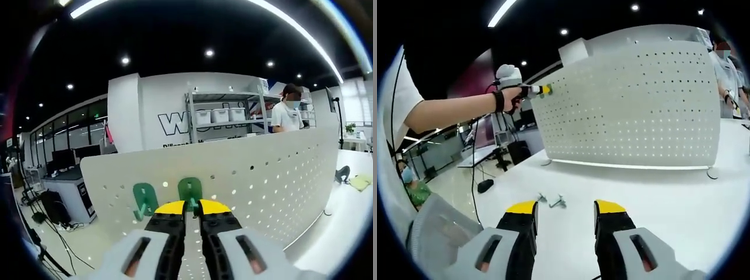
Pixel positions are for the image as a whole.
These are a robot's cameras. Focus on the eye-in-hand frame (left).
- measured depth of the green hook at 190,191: 12.4 cm
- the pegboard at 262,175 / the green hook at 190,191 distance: 9.7 cm
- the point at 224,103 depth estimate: 265.9 cm
